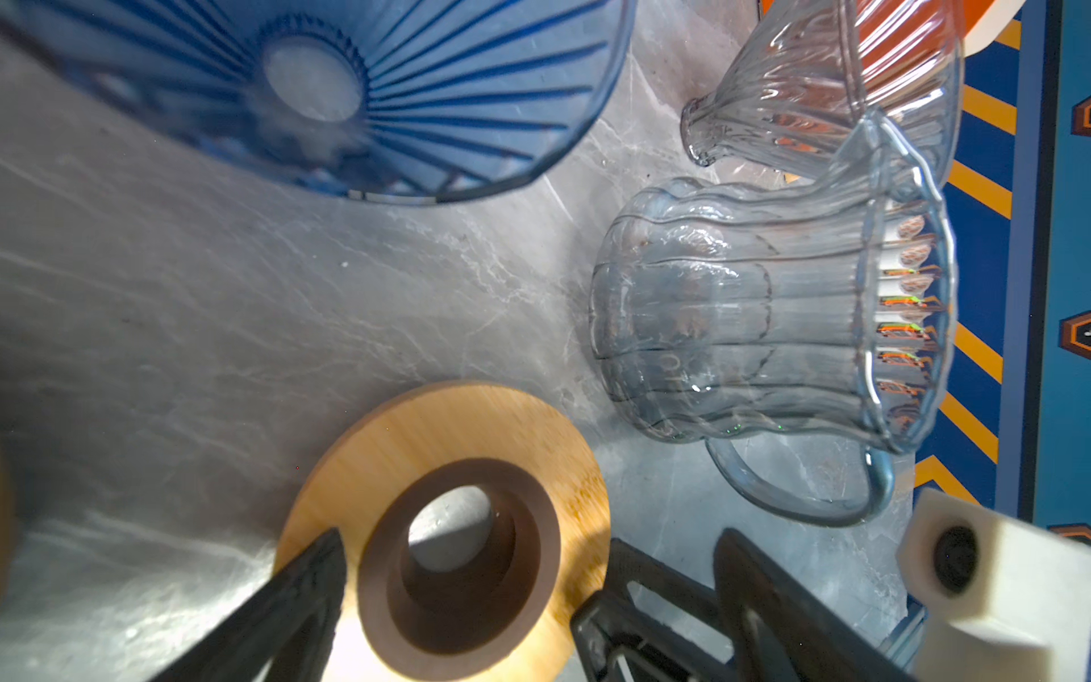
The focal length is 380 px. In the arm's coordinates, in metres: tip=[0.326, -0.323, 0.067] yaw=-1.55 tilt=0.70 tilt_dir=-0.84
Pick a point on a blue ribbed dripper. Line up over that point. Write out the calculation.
Blue ribbed dripper: pixel (329, 90)
Where the gripper would land: (449, 481)
Gap right in the image ≈ -0.037 m
Gap up in the image ≈ 0.118 m
Image right, in the arm's axes = (cos(yaw), sin(yaw)) = (cos(-1.55), sin(-1.55)) = (0.021, -1.000)
Image up, in the arm's axes = (-sin(yaw), cos(yaw)) = (1.000, 0.021)
Move = gap right × image right + gap up × image up = -0.037 × (0.021, -1.000) + 0.118 × (1.000, 0.021) = (0.117, 0.039) m
New position = tip + move = (0.326, -0.323) + (0.117, 0.039) = (0.443, -0.284) m
Length of the move = √(0.117² + 0.039²) = 0.123 m
Lined up before the move (within 0.02 m)? 0.123 ≥ 0.02, so no
